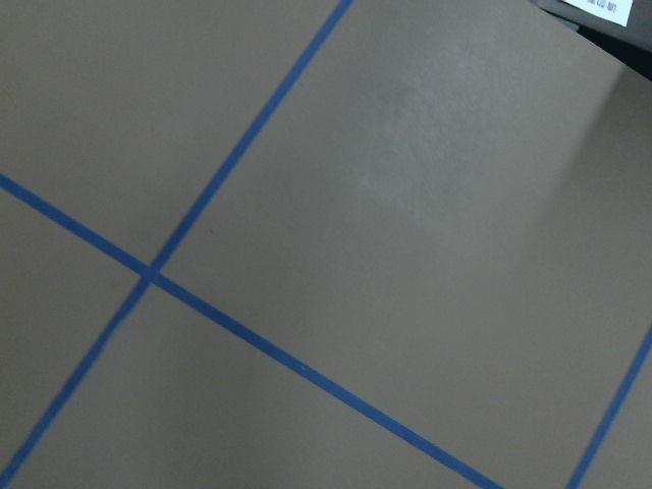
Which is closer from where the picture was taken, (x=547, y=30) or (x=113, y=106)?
(x=113, y=106)

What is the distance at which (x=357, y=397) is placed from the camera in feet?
1.247

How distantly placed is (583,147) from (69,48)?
412 mm

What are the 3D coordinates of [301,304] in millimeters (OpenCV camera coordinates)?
(-21, 49, 374)

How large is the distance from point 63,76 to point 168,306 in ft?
0.621

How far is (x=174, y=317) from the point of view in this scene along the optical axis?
1.198 feet

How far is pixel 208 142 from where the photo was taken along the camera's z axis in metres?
0.363

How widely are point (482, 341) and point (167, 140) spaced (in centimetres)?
29.8

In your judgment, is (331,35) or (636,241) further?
(636,241)

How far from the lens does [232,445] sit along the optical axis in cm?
37.3

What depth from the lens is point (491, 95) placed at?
381mm

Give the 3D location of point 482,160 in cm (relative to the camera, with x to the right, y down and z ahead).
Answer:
(12.6, -6.7, 38.2)

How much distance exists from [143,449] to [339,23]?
14.41 inches

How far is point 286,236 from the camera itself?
37.1 cm

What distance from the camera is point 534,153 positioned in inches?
15.18

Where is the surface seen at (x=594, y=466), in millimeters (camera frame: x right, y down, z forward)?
(228, 190, 400)

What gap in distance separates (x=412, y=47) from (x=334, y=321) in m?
0.227

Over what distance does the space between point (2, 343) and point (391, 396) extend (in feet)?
0.994

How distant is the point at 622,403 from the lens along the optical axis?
40.0 centimetres

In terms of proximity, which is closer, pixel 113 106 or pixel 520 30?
pixel 113 106

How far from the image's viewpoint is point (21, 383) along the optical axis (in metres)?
0.357
